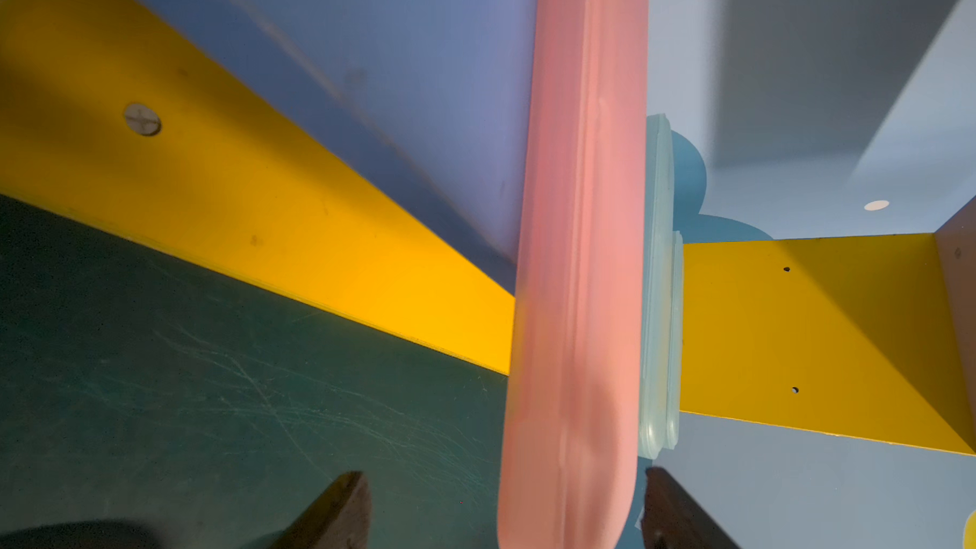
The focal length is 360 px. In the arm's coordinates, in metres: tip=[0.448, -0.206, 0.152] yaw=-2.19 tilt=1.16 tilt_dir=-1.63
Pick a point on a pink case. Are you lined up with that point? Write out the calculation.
Pink case: pixel (573, 386)
Spot straight below the gripper: (507, 475)
Error right in the image: about -0.012 m (measured parallel to the ground, though from here the point appears right of the landing spot)
Error up in the image: about 0.027 m
Image right, in the arm's axes = (cos(yaw), sin(yaw)) = (cos(-2.19), sin(-2.19)) = (-0.580, -0.814)
Image up, in the arm's axes = (-sin(yaw), cos(yaw)) = (0.814, -0.580)
Move = error right * image right + error up * image up = -0.012 * (-0.580, -0.814) + 0.027 * (0.814, -0.580) = (0.029, -0.006) m
New position = tip + move = (0.448, -0.206) + (0.029, -0.006) = (0.477, -0.212) m
Distance to move = sqrt(0.029^2 + (-0.006)^2) = 0.030 m
Lined up (within 0.02 m)? 0.030 >= 0.02, so no
